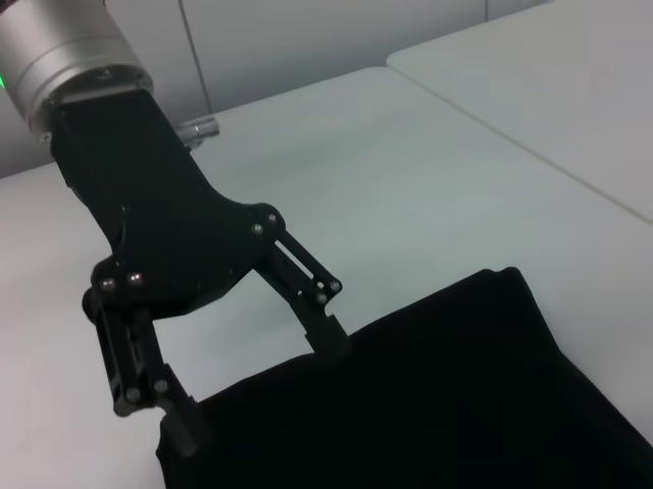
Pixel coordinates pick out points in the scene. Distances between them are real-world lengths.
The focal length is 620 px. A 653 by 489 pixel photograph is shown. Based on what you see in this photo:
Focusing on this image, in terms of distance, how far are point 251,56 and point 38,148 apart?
279mm

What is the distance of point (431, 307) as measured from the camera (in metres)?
0.414

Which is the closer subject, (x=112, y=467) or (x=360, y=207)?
(x=112, y=467)

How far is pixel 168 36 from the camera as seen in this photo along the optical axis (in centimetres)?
73.5

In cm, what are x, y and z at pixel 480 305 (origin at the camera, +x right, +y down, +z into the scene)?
(9.7, 3.9, 40.8)

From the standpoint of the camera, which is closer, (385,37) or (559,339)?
(559,339)

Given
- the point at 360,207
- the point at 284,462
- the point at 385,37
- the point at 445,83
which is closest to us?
the point at 284,462

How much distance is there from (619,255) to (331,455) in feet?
0.813

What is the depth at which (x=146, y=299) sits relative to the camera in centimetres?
22.1

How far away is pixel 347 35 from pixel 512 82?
239 millimetres

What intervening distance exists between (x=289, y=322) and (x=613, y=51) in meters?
0.517

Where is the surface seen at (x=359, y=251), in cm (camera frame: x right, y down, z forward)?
(2.1, 0.4, 48.1)

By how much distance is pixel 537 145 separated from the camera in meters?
0.567

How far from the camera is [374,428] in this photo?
0.350 metres

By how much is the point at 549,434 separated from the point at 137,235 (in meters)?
0.235

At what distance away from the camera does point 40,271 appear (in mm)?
523

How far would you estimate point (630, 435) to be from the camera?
32.1 cm

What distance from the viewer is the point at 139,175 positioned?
9.60 inches

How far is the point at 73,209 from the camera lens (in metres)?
0.602

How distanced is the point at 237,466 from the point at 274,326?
0.107 metres

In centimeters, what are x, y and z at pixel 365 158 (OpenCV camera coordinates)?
(3.2, -8.6, 59.9)

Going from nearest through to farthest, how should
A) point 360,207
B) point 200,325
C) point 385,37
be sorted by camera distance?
point 200,325 < point 360,207 < point 385,37

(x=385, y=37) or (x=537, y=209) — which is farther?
(x=385, y=37)
